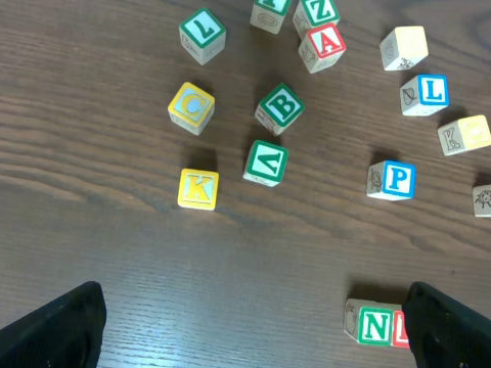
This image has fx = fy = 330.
Q1. In an unaltered print of this photo, which half, left or right, should you tell a friend to check for the wooden cube at pixel (403, 46)? Return JSON.
A1. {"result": "right"}

Q2. To slide the wooden cube at pixel (403, 46) toward the block at pixel (203, 32), which way should I push it, right or left, from the camera's view? Return JSON.
A2. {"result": "left"}

Q3. With pixel rows counted downward from the top edge, which has the smaller row number, the wooden cube at pixel (403, 46) or the yellow-topped cube at pixel (198, 183)? Return JSON.
A3. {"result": "the wooden cube"}

